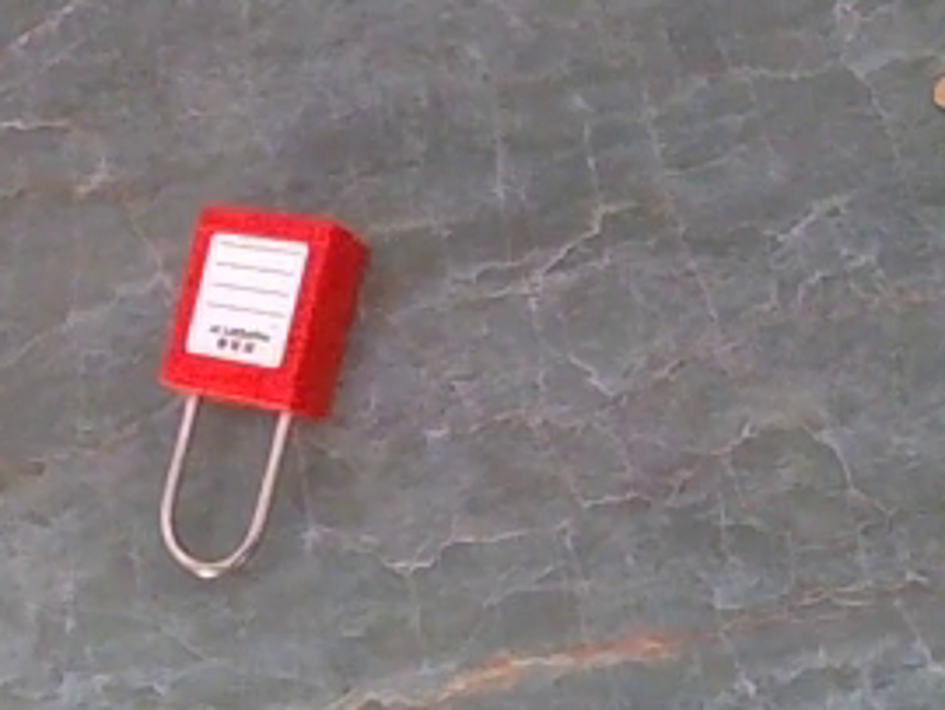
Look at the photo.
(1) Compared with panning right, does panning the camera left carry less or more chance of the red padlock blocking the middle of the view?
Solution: More.
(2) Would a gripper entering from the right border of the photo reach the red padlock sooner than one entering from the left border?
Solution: No.
